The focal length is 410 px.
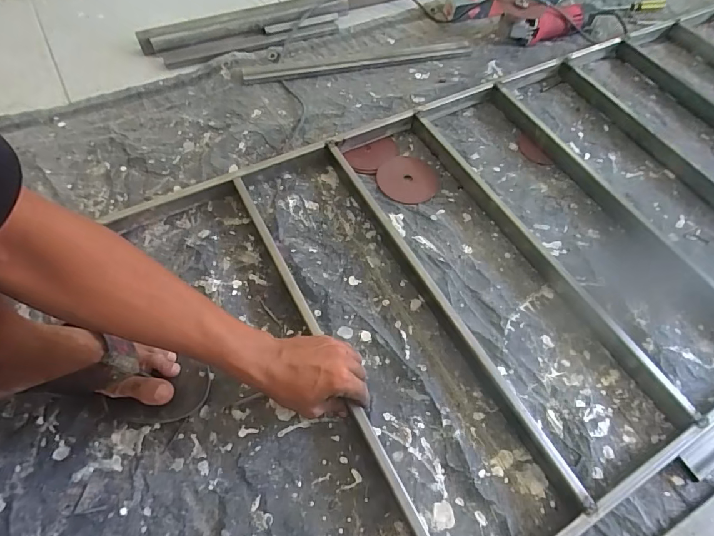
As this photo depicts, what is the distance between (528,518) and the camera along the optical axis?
441 mm

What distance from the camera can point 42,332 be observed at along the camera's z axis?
45.4 centimetres

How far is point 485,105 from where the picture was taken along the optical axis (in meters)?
0.80

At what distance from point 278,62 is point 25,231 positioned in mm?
679

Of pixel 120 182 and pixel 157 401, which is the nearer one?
pixel 157 401

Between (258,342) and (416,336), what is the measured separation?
8.54 inches

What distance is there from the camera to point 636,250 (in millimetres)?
631

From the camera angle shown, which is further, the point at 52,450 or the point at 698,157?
the point at 698,157

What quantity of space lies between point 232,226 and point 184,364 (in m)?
0.23

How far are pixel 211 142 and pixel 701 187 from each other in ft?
2.80

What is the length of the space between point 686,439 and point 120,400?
640 millimetres

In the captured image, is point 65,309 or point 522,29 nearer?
point 65,309

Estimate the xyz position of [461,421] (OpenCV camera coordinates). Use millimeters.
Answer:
(125, 184, 490)

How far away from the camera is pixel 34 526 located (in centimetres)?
43.5

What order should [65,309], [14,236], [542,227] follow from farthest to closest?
[542,227], [65,309], [14,236]

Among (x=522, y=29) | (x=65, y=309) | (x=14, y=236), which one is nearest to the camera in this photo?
(x=14, y=236)

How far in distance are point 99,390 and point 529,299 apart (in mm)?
554

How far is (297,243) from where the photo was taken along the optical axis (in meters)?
0.63

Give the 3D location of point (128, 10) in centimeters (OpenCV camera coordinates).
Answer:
(-52.0, -58.6, 95.9)

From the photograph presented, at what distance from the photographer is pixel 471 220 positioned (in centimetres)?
65.6

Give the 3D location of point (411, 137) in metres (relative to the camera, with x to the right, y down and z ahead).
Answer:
(0.102, -0.241, 0.762)

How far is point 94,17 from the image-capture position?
928mm

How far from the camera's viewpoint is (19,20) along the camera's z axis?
93.0 centimetres
